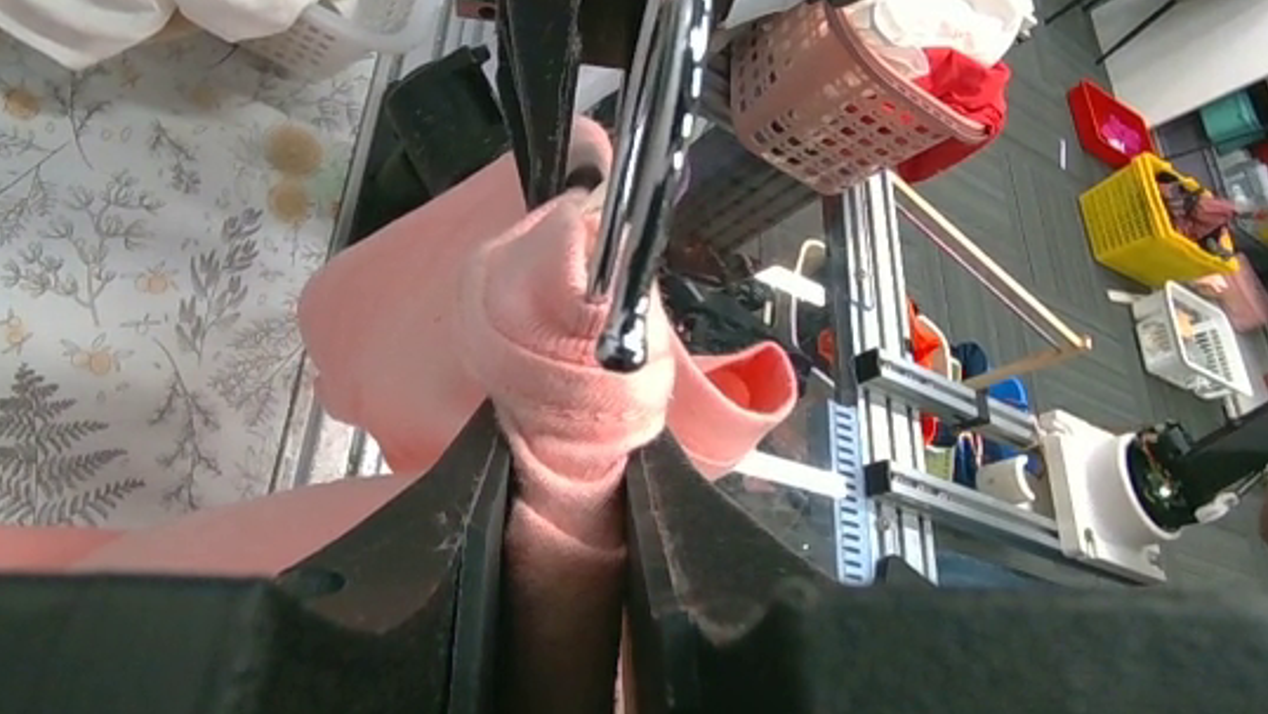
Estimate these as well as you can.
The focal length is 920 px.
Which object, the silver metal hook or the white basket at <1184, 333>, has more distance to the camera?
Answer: The white basket sits farther back.
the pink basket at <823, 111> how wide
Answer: Close to 0.20 m.
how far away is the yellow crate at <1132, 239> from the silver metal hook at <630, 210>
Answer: My estimate is 3.66 m.
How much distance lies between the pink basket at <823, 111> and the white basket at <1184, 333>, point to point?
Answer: It's about 3.21 m.
